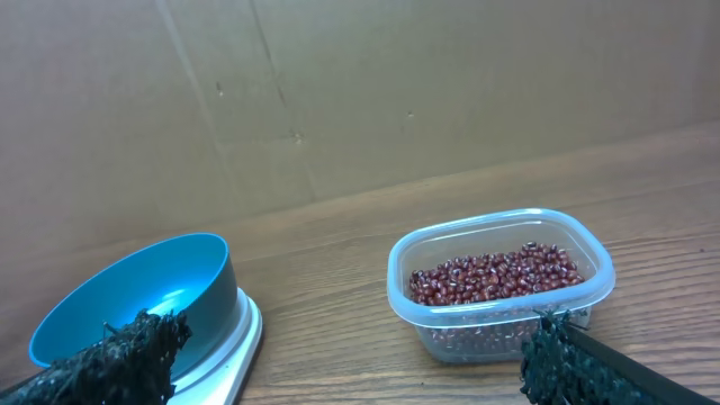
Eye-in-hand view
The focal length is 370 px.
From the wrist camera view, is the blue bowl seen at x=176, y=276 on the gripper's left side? Yes.
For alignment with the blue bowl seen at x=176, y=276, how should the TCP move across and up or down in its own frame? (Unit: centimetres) 20.3 centimetres left / 17.2 centimetres down.
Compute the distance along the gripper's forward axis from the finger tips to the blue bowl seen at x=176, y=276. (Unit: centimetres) 25.9 centimetres.
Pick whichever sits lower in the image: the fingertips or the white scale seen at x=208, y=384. The white scale seen at x=208, y=384.
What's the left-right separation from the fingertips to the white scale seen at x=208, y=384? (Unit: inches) 5.0 inches left.
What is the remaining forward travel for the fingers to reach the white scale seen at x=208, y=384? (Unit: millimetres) 143 millimetres.
